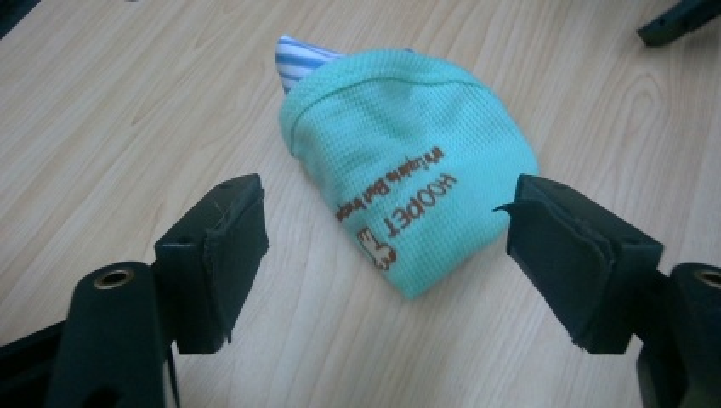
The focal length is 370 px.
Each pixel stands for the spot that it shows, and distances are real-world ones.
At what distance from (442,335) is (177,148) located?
0.20 metres

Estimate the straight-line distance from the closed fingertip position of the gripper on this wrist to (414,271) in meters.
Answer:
0.07

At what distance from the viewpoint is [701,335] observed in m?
0.06

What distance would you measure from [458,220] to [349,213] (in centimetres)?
5.1

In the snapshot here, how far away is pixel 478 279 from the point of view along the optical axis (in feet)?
0.62

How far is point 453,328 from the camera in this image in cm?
18.3

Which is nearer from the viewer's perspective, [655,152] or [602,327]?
[602,327]

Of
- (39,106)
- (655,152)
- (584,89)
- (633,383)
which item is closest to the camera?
(633,383)

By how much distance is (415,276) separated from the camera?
0.17 meters

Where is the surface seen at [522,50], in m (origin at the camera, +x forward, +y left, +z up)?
(0.239, -0.106, 0.101)

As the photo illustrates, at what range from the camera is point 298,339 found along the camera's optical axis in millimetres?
191

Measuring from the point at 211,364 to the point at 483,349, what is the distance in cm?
13.9

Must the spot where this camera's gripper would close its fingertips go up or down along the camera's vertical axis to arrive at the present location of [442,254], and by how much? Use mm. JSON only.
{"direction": "down", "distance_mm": 21}

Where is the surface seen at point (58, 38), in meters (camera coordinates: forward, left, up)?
(0.308, 0.254, 0.140)

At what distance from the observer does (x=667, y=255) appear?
181 millimetres

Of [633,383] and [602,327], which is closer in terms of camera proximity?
[602,327]

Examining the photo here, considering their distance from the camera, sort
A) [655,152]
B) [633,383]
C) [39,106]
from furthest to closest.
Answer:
[39,106]
[655,152]
[633,383]

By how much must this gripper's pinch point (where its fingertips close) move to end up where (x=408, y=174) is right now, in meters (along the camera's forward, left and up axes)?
(0.065, -0.013, 0.016)

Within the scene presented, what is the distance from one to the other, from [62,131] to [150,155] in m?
0.08

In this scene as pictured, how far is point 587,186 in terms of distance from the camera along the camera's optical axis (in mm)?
200

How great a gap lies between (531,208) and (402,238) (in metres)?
0.08

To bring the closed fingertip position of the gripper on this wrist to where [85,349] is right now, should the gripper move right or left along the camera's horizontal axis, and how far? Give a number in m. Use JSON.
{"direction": "left", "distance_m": 0.050}

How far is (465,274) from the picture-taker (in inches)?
7.55

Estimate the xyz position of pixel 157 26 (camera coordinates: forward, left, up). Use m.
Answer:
(0.297, 0.165, 0.144)

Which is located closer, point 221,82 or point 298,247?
point 298,247

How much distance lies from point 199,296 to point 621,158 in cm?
22.3

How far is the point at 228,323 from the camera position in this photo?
79 mm
